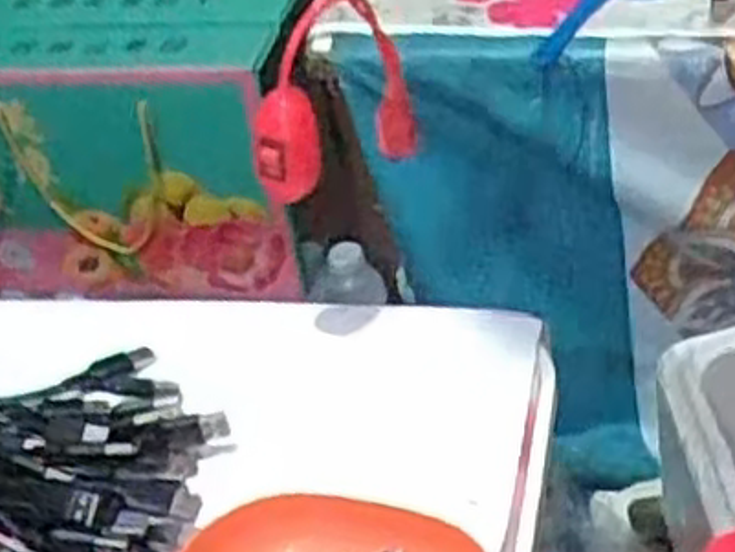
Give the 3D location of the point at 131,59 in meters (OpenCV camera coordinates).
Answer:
(-0.183, -0.168, 0.969)

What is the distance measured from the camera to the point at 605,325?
3.176ft

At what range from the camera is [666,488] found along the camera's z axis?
0.951 metres

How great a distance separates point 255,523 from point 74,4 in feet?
2.100

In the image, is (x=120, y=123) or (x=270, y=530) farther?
(x=120, y=123)

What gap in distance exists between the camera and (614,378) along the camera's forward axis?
3.250ft

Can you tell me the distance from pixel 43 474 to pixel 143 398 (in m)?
0.068

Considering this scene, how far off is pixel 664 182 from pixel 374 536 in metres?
0.435

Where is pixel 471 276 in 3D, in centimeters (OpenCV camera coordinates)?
(8.1, 0.0, 95.4)

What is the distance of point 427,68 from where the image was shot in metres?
0.809

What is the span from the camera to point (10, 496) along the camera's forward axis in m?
0.543

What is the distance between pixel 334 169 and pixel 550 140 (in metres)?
0.274

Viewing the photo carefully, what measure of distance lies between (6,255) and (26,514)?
2.083 feet

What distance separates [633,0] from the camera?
81.1 cm

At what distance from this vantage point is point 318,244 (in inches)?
44.88

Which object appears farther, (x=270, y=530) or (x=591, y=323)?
(x=591, y=323)

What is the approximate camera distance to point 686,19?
2.594ft

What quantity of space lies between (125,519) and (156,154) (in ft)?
1.727

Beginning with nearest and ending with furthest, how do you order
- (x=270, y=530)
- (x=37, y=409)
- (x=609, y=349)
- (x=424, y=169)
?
(x=270, y=530)
(x=37, y=409)
(x=424, y=169)
(x=609, y=349)

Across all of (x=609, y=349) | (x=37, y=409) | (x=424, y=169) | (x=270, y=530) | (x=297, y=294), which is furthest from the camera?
(x=297, y=294)

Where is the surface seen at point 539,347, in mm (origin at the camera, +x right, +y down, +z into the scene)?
(85, 35, 602)

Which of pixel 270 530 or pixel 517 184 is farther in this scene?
pixel 517 184

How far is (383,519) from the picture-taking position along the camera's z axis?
508 mm
